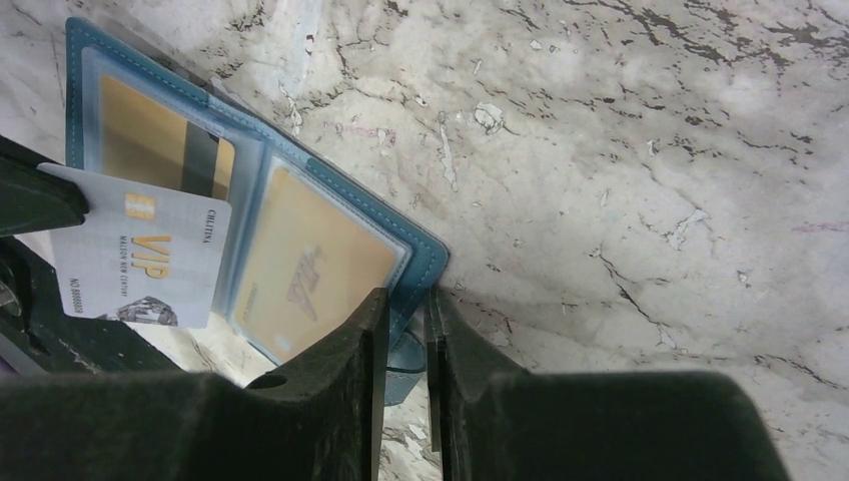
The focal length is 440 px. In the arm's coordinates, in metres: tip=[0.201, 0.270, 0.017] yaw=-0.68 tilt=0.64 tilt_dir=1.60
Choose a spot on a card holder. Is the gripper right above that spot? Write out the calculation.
Card holder: at (210, 150)
Where the gripper would land: (408, 295)
Offset right in the picture ≈ -0.074 m
Offset up in the picture ≈ 0.046 m
Picture right, in the arm's axes = (cos(yaw), sin(yaw)) = (cos(-0.68), sin(-0.68)) = (0.778, -0.629)
Picture up, in the arm's axes = (-sin(yaw), cos(yaw)) = (0.629, 0.778)
Move = offset right * picture right + offset up * picture up = -0.074 * (0.778, -0.629) + 0.046 * (0.629, 0.778) = (-0.029, 0.082) m
Goal = tip + move = (0.201, 0.270) + (-0.029, 0.082) = (0.172, 0.352) m
Length of the move = sqrt((-0.029)^2 + 0.082^2) = 0.087 m
Lined up (within 0.02 m)? 0.087 >= 0.02, so no
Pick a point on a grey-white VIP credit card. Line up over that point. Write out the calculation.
Grey-white VIP credit card: at (139, 256)
Where the gripper would land: (408, 295)
Offset right in the picture ≈ -0.096 m
Offset up in the picture ≈ 0.009 m
Picture right, in the arm's axes = (cos(yaw), sin(yaw)) = (cos(-0.68), sin(-0.68)) = (0.778, -0.629)
Picture up, in the arm's axes = (-sin(yaw), cos(yaw)) = (0.629, 0.778)
Move = offset right * picture right + offset up * picture up = -0.096 * (0.778, -0.629) + 0.009 * (0.629, 0.778) = (-0.069, 0.067) m
Goal = tip + move = (0.201, 0.270) + (-0.069, 0.067) = (0.132, 0.337) m
Length of the move = sqrt((-0.069)^2 + 0.067^2) = 0.096 m
Already lined up (within 0.02 m)? 0.096 >= 0.02, so no
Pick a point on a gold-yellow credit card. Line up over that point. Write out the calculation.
Gold-yellow credit card: at (160, 150)
Where the gripper would land: (408, 295)
Offset right in the picture ≈ -0.097 m
Offset up in the picture ≈ 0.044 m
Picture right, in the arm's axes = (cos(yaw), sin(yaw)) = (cos(-0.68), sin(-0.68)) = (0.778, -0.629)
Picture up, in the arm's axes = (-sin(yaw), cos(yaw)) = (0.629, 0.778)
Move = offset right * picture right + offset up * picture up = -0.097 * (0.778, -0.629) + 0.044 * (0.629, 0.778) = (-0.048, 0.095) m
Goal = tip + move = (0.201, 0.270) + (-0.048, 0.095) = (0.153, 0.365) m
Length of the move = sqrt((-0.048)^2 + 0.095^2) = 0.106 m
Already lined up (within 0.02 m)? 0.106 >= 0.02, so no
